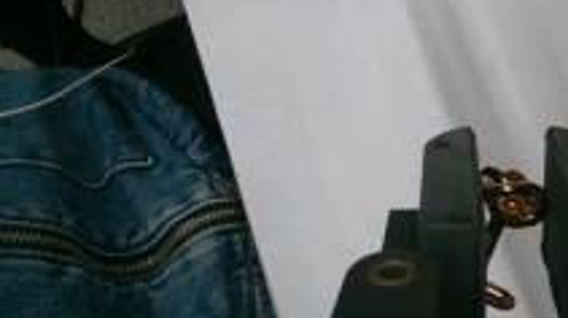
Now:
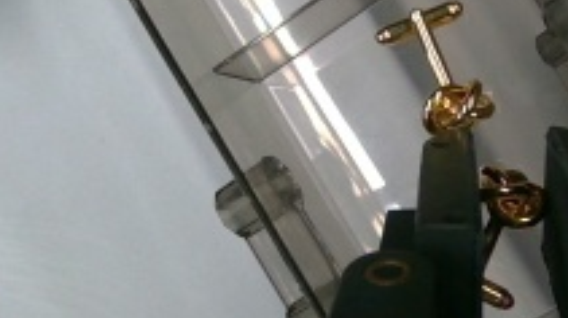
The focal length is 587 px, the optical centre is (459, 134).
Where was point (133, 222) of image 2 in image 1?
[374, 130]
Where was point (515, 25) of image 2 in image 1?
out of view
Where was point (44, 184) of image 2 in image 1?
[308, 89]
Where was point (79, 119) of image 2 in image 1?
[347, 46]
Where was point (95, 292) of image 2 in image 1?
[331, 179]
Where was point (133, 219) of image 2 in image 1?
[374, 128]
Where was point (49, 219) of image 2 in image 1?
[306, 117]
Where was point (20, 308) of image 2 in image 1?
[266, 182]
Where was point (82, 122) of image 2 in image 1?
[348, 48]
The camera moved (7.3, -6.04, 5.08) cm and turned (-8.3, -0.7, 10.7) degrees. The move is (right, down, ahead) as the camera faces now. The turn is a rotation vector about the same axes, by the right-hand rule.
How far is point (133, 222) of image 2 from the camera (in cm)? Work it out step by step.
Same point in image 1: (374, 130)
Lens distortion: small
With the camera's turn undone = (374, 130) rotated by (8.3, 0.7, -10.7) degrees = (373, 60)
Parallax in x = 373 - 133 = 240 px
Pixels from centre = 373 - 459 = -86 px
Depth = (focal length * move right - pixels from centre * move ahead) / parallax = (587 * 7.3 - (-86) * 5.08) / 240 = (4285.1 - (-436.88)) / 240 = 4721.98 / 240 = 19.7 cm
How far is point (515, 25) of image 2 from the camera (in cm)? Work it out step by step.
Same point in image 1: out of view, so can't triangulate
Depth by eye ≈ 18.5 cm
